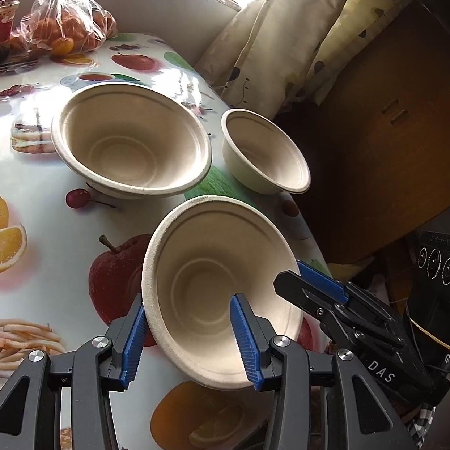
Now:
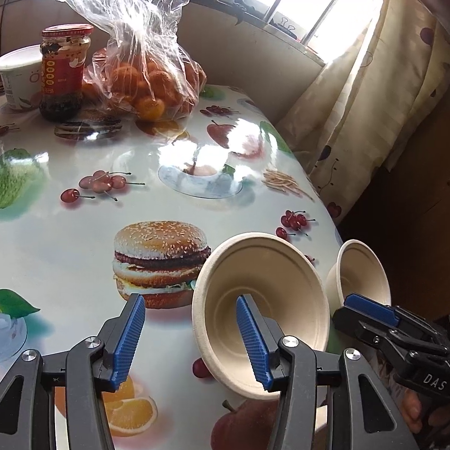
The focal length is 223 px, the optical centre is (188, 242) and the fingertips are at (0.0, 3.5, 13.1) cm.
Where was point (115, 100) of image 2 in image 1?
[34, 42]
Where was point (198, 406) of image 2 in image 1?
[73, 241]
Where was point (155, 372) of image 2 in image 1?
[28, 203]
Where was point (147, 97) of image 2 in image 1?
[59, 37]
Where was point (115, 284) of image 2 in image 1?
[10, 142]
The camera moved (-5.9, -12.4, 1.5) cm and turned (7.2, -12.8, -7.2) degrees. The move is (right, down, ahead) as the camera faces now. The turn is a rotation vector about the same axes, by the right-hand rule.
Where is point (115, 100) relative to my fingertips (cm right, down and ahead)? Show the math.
Same point in image 1: (34, 42)
Lens distortion: too large to triangulate
Estimated depth: about 24.1 cm
Right of the camera: about -9.8 cm
Down from the camera: about -18.9 cm
Offset = (right, down, depth) - fingertips = (-9.8, -18.9, 24.1) - (0.0, 3.5, 13.1) = (-9.8, -22.4, 11.0) cm
Between the fingers? no
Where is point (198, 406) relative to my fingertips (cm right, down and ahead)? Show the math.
Same point in image 1: (73, 241)
Lens distortion: too large to triangulate
Estimated depth: about 14.5 cm
Right of the camera: about 0.8 cm
Down from the camera: about 13.2 cm
Offset = (right, down, depth) - fingertips = (0.8, 13.2, 14.5) - (0.0, 3.5, 13.1) = (0.8, 9.7, 1.4) cm
Between the fingers? no
